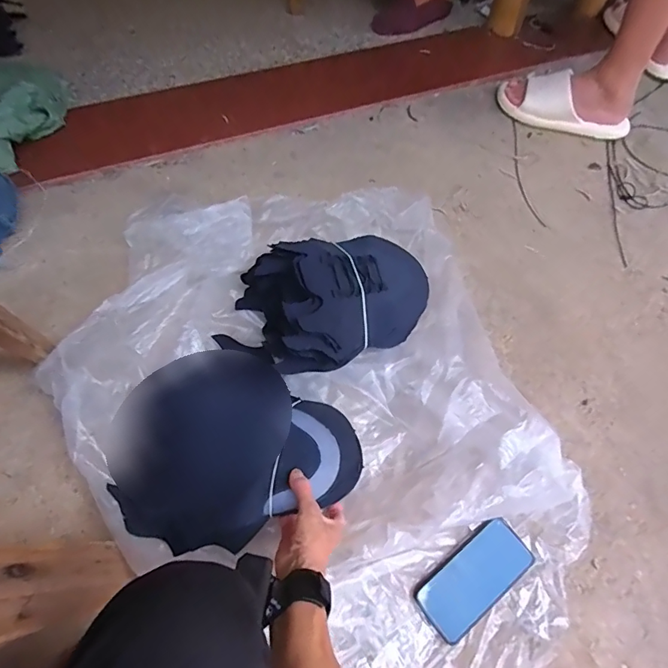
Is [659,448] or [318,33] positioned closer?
[659,448]

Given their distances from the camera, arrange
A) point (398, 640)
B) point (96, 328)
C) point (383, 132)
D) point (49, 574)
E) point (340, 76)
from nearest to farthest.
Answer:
point (49, 574) → point (398, 640) → point (96, 328) → point (383, 132) → point (340, 76)

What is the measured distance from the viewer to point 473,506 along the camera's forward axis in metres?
0.572

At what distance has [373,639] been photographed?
1.817 feet

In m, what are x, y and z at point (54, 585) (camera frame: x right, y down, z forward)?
(-0.242, 0.218, 0.398)

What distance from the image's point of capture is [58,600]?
0.393 metres

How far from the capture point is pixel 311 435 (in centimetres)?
60.4

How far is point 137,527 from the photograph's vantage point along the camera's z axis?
579mm

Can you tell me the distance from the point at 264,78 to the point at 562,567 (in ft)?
3.591

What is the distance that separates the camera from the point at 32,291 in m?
0.750

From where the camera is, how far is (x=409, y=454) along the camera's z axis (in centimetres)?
65.3

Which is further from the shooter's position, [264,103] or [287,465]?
[264,103]

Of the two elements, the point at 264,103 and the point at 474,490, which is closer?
the point at 474,490

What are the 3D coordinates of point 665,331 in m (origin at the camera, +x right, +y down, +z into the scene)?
(0.581, -0.004, 0.803)

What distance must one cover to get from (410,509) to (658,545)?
1.160 feet

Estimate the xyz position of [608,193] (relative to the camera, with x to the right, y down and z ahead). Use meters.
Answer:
(0.553, -0.284, 0.924)

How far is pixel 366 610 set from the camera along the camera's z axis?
1.817 feet

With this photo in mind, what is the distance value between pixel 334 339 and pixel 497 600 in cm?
40.3

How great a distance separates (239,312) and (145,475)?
0.898 feet

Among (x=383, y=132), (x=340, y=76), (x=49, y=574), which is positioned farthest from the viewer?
(x=340, y=76)

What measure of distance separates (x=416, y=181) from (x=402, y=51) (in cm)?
41.6

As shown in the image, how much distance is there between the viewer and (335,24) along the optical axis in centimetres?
111.9

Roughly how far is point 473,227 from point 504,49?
1.839 feet
